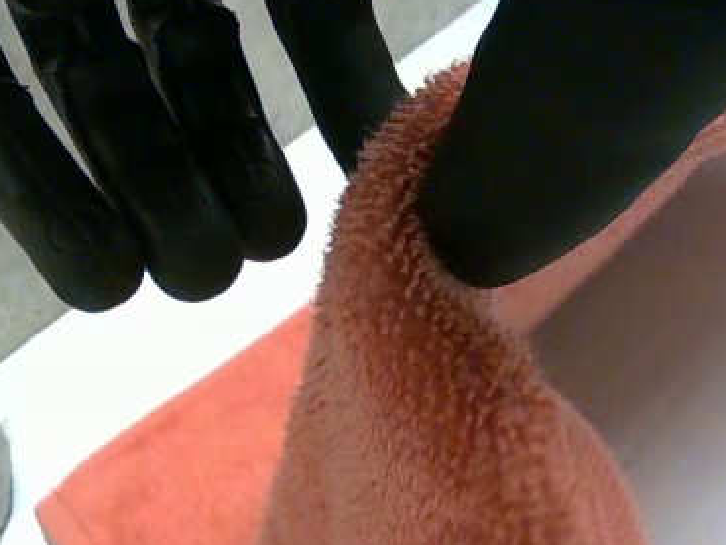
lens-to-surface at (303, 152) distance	31 inches
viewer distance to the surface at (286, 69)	32 inches
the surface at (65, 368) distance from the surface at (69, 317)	4 inches
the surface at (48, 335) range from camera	25 inches
